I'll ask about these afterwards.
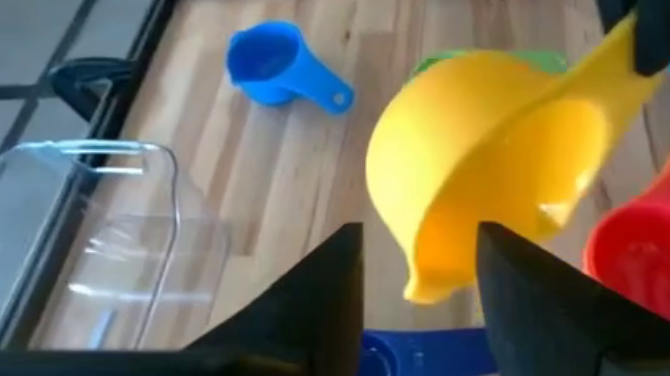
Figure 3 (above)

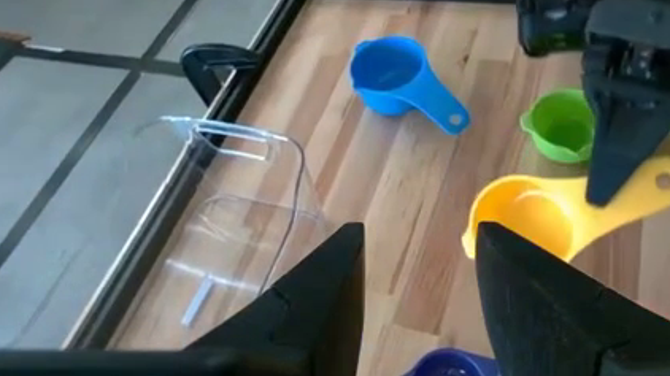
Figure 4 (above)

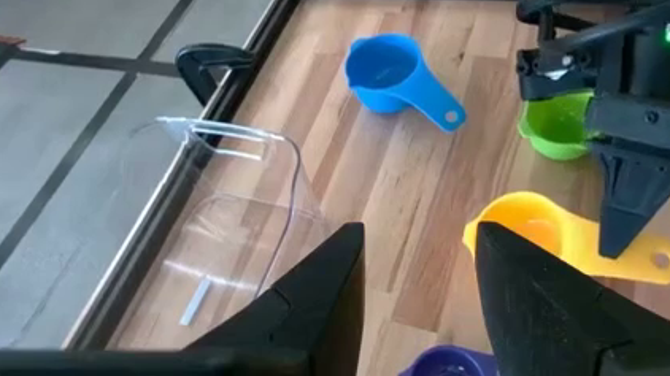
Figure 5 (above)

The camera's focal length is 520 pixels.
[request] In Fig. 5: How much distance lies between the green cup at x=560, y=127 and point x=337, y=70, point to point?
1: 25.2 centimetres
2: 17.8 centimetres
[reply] 1
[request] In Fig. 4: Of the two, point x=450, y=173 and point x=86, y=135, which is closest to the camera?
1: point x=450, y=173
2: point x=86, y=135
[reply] 1
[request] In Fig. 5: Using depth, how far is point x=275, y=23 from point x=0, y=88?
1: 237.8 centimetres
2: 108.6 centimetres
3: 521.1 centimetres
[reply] 1
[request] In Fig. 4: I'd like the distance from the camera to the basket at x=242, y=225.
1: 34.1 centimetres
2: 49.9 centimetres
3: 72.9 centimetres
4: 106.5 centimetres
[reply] 2
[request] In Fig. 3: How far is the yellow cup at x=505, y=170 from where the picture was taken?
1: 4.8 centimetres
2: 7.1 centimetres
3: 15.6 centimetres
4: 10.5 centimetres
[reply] 3
